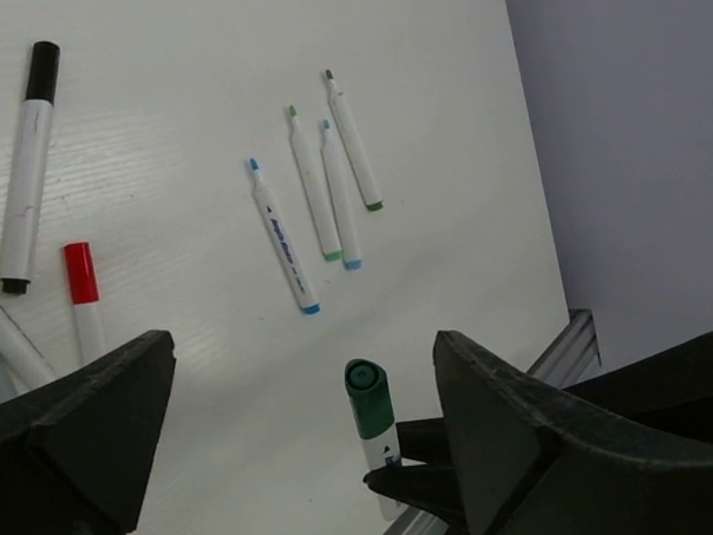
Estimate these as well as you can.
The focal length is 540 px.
**How far past the fingertips, in the pointing direction, is the white pen located at (302, 291)? Report lengths in centimeters.**
14.5cm.

**Side of the green cap located at (364, 376) with respect to the end effector: left or right?**
Right.

**sideways offset the white pen located at (302, 291) vs gripper
Report lengths in centimeters.**
Left: 0.8cm.

